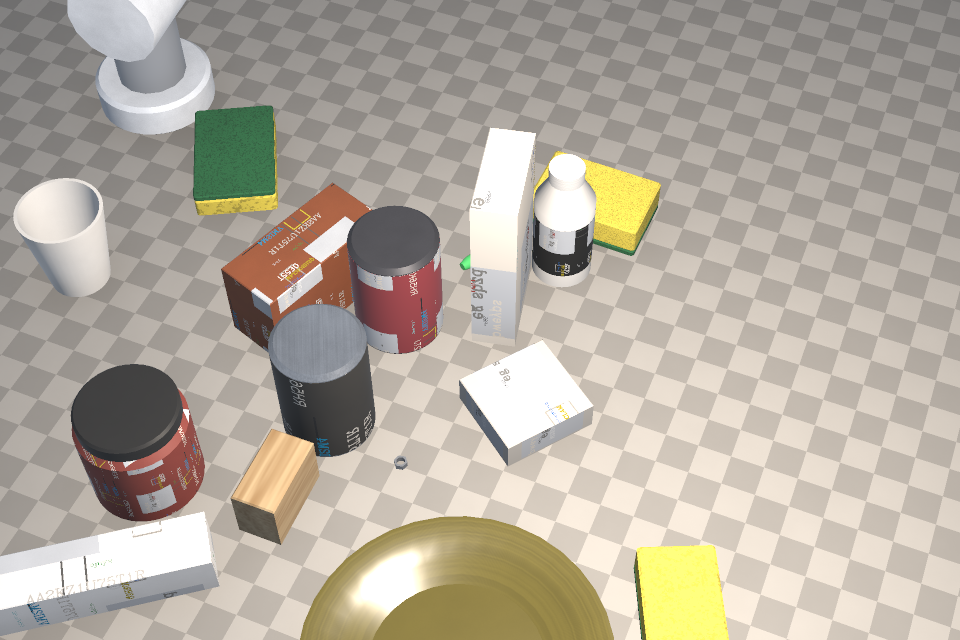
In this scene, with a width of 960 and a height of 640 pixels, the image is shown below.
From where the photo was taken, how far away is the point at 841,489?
1.101m

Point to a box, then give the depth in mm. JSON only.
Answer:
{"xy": [294, 265], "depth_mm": 1143}

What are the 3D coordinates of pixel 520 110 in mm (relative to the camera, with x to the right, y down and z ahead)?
(39, -202, 1363)

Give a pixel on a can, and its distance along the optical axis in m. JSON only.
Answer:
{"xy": [396, 278], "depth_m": 1.102}

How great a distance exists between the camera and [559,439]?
3.703 ft

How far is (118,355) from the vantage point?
1.185 m

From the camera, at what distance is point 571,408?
3.663 feet

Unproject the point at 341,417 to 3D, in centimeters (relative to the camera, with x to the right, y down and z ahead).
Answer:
(-10.6, 7.5, 107.9)

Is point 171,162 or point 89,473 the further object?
point 171,162

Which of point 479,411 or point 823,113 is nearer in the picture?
point 479,411

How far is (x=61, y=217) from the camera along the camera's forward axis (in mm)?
1220

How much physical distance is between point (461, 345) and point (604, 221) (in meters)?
0.169

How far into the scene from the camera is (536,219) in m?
1.182

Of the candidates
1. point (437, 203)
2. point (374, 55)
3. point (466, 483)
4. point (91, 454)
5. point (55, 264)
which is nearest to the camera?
point (91, 454)

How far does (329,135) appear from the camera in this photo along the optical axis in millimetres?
1344

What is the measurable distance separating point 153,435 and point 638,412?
1.267ft

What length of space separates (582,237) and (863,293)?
253mm

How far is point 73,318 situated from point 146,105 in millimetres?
231

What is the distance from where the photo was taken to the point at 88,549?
3.377 feet
